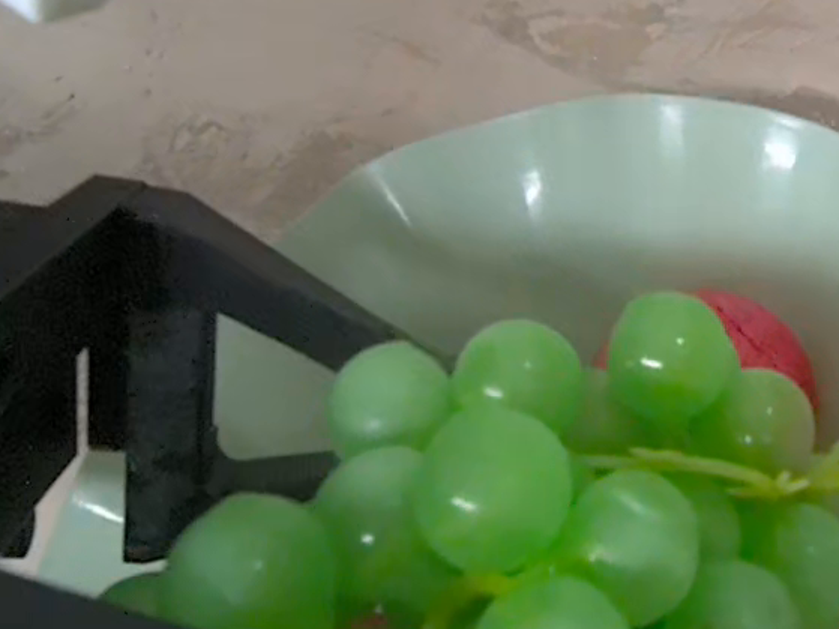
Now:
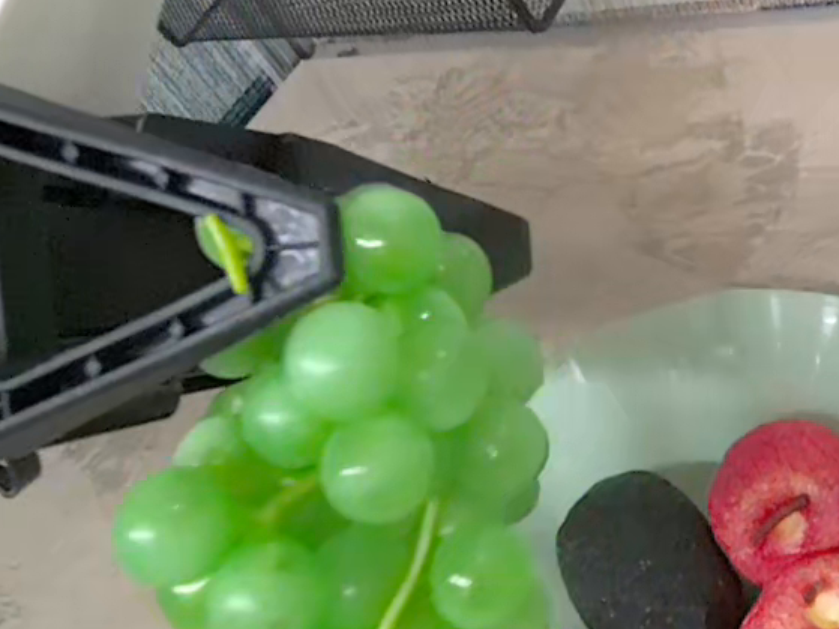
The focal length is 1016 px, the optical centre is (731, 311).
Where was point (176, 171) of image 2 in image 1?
moved
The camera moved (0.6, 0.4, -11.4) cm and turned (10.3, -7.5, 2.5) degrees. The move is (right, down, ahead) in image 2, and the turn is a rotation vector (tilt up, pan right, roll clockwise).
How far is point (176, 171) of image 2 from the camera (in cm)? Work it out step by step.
Match in image 1: it moved, so can't triangulate
Estimated depth ≈ 18.1 cm
